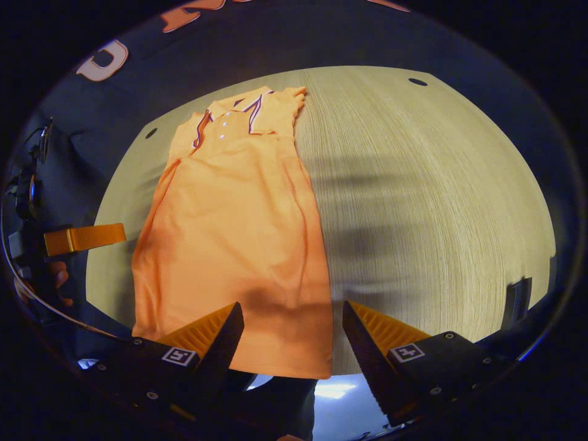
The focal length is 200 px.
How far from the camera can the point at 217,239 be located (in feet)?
0.726

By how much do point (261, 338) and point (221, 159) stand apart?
0.922ft

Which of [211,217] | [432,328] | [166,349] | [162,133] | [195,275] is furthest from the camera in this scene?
[162,133]

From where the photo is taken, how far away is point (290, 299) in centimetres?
17.8

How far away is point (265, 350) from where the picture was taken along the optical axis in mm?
157

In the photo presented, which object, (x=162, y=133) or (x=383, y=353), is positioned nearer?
(x=383, y=353)

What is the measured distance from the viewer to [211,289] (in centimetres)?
19.6

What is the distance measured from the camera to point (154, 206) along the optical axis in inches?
10.46

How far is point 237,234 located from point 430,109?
0.431 metres

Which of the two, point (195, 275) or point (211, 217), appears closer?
point (195, 275)

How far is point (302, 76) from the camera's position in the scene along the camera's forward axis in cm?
39.8

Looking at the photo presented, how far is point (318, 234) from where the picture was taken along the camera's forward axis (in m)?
0.200

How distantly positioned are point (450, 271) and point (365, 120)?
0.274 m

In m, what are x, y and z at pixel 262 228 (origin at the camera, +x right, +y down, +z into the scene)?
(-0.035, 0.010, 0.214)

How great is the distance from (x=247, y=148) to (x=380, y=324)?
0.294 metres

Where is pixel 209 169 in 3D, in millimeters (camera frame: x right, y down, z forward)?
(-130, -90, 273)

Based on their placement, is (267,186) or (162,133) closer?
(267,186)

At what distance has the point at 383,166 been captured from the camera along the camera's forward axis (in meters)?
0.221

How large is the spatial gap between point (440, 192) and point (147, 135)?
795 mm

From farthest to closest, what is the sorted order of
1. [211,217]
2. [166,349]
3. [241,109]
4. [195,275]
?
[241,109], [211,217], [195,275], [166,349]

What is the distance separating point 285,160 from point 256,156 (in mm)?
48

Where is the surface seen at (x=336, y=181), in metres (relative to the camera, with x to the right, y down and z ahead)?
(0.051, -0.053, 0.226)

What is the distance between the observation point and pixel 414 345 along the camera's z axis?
62 mm
